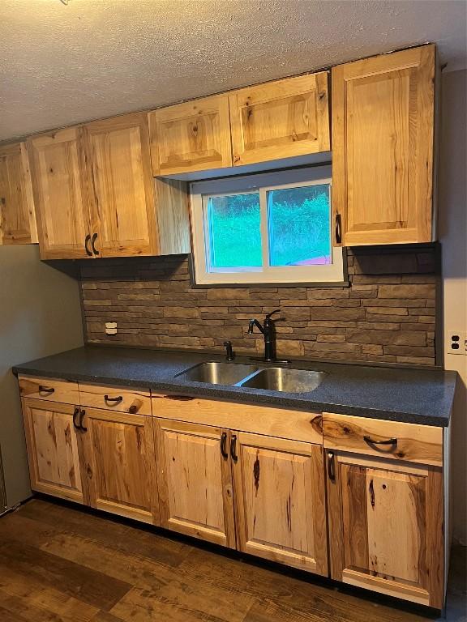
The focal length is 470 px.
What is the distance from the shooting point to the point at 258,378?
95.9 inches

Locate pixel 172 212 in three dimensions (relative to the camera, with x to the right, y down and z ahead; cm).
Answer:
(-34, -55, 266)

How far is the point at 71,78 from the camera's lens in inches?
78.0

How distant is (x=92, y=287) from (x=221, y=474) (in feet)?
5.40

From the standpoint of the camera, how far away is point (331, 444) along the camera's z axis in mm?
1904

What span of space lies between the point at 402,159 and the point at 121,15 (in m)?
1.16

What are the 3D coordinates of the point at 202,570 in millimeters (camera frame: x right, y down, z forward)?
(-146, 1212, 2209)

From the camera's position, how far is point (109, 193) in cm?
263

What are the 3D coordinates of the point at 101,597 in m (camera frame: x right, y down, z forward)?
(-0.58, 1.26, 2.08)

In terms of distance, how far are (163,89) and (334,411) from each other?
162 centimetres

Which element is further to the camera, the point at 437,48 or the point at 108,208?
the point at 108,208

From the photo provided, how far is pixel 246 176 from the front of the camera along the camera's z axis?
2.64 meters

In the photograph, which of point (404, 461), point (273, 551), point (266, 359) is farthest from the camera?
point (266, 359)

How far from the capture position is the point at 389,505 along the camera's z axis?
5.99 feet

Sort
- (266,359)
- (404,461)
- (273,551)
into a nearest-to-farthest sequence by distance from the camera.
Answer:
(404,461), (273,551), (266,359)

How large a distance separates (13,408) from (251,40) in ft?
7.61

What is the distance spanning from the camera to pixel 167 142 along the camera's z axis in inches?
94.4

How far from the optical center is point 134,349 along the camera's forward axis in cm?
309

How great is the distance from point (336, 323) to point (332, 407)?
68 centimetres

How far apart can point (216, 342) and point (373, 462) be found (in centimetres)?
124

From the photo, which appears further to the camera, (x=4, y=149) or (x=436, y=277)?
(x=4, y=149)

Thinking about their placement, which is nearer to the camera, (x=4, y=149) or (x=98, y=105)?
(x=98, y=105)

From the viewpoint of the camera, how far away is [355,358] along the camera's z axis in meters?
2.42
